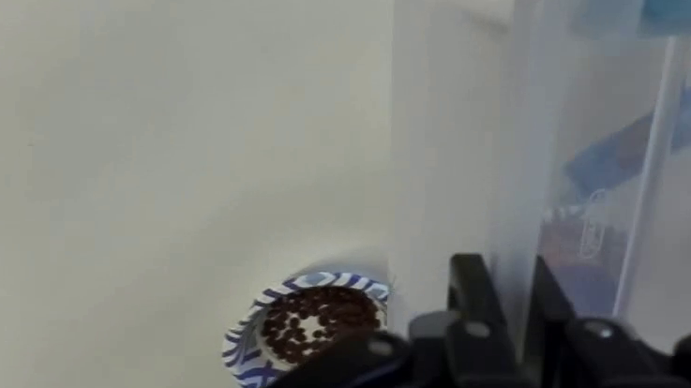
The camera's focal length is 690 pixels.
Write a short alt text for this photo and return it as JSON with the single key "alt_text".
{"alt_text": "A gripper next to a translucent plastic container, with a patterned dish of small dark brown pieces on a pale surface"}
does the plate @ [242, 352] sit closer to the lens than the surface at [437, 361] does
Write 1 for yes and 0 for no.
0
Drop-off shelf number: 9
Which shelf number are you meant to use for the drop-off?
You are meant to use shelf number 9.
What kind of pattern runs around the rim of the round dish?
The rim has a blue and white pattern of wavy stripes.
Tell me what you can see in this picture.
Your dark gripper is beside a clear plastic container on a pale surface, near a patterned dish holding small dark brown pieces.
